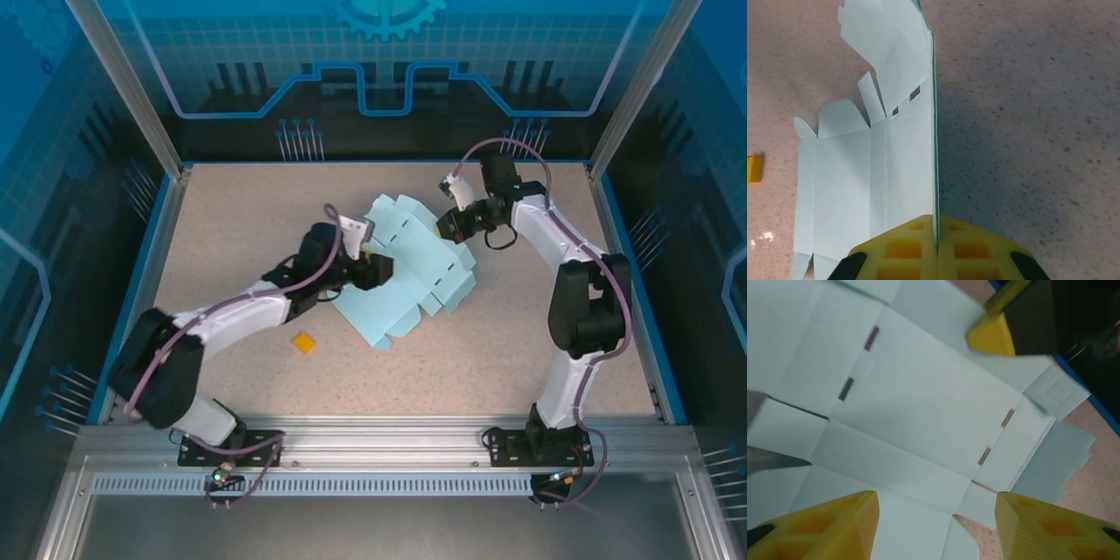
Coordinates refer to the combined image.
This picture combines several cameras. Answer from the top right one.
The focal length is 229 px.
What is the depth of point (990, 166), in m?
0.23
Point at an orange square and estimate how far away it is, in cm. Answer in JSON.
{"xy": [753, 169], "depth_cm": 33.7}
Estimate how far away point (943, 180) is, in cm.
24.1
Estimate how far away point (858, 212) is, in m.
0.24
